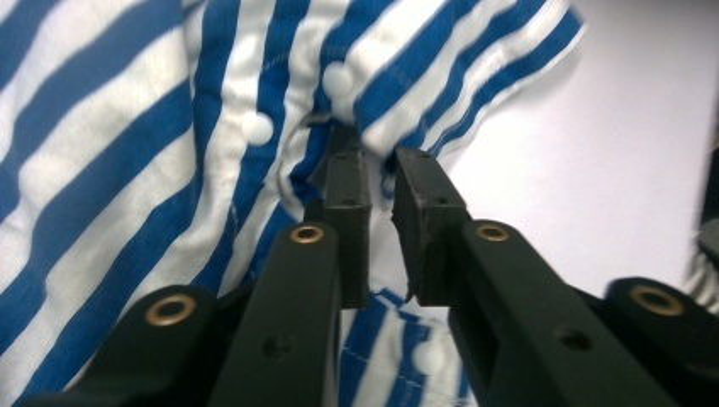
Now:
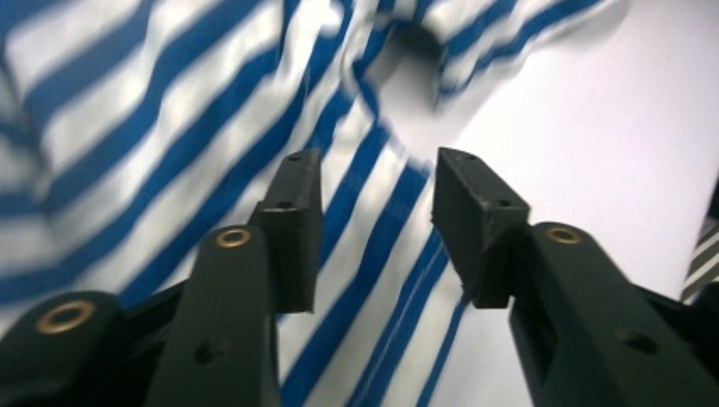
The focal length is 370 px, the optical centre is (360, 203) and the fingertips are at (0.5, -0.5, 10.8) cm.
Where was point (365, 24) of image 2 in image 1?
[302, 121]
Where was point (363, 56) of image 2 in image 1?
[303, 167]
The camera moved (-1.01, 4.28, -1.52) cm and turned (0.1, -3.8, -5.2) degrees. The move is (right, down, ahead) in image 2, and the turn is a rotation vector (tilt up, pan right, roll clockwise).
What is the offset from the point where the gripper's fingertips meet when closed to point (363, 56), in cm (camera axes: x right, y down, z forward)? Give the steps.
Match in image 1: (303, 167)
Lens distortion: small
With the camera's turn undone = (303, 167) rotated by (-0.1, 3.8, 5.2) degrees = (331, 164)
Shift in y = 164 − 56 = 108 px
Pixels from centre = 164 − 203 = -39 px
Depth = (focal length × move down − pixels from centre × move ahead) / shift = (370 × 4.28 − (-39) × (-1.52)) / 108 = (1583.6 − 59.28) / 108 = 1524.32 / 108 = 14.1 cm
Right of the camera = (x − centre x) × depth / focal length = (363 − 360) × 14.1 / 370 = 0.1 cm
Down from the camera = (y − centre y) × depth / focal length = (56 − 203) × 14.1 / 370 = -5.6 cm
From the fingertips = (right, down, depth) − fingertips = (0.1, -5.6, 14.1) − (0.5, -0.5, 10.8) = (-0.4, -5.1, 3.3) cm
If I closed now, would that point be between the fingertips? no
